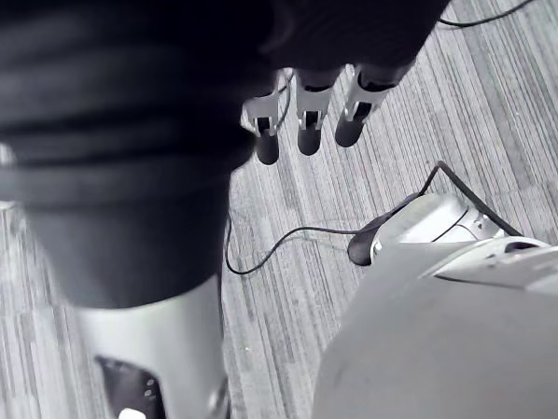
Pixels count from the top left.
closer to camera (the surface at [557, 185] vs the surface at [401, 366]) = the surface at [401, 366]
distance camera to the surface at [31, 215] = 6 centimetres
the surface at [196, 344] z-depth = 8 centimetres
